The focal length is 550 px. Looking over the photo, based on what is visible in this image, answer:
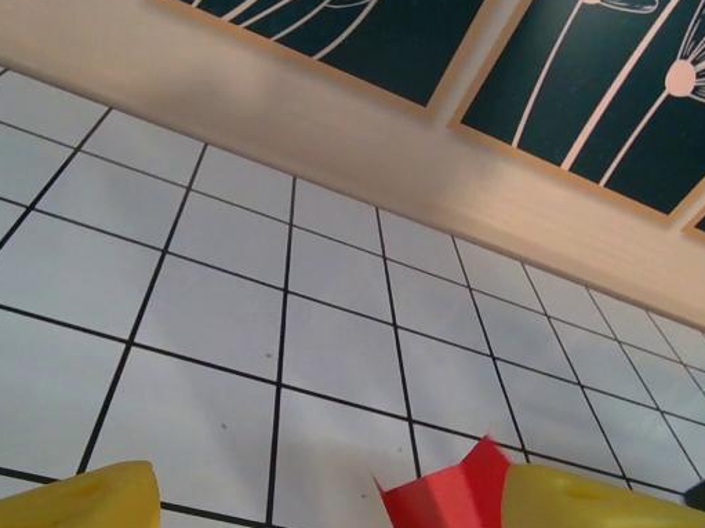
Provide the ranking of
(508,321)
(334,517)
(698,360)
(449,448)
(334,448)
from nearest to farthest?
1. (334,517)
2. (334,448)
3. (449,448)
4. (508,321)
5. (698,360)

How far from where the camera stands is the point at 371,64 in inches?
22.78

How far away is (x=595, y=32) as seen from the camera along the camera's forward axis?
1.894 ft

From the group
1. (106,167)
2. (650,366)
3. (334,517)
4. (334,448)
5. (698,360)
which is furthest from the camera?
(698,360)

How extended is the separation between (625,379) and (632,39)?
1.149 ft

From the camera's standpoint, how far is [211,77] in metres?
0.572

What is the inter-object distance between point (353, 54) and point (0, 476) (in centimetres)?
48.7

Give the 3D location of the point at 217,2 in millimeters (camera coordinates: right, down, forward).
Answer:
(-132, -255, 535)

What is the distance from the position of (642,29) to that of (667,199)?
216 mm

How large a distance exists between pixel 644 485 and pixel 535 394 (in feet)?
0.355

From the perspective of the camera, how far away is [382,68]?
0.582 meters

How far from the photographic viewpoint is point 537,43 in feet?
1.899

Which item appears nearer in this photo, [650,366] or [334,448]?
[334,448]

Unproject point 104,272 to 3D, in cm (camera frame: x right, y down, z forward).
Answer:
(-17.2, 0.6, 36.8)

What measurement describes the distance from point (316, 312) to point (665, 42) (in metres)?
0.466

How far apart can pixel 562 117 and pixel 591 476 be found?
0.386 meters

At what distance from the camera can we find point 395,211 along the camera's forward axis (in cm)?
67.4

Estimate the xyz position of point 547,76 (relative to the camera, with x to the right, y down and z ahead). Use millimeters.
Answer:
(205, -198, 599)

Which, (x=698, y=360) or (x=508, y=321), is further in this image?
(x=698, y=360)

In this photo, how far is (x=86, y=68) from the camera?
1.818ft

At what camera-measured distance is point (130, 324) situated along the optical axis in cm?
34.4

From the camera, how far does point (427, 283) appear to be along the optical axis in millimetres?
546
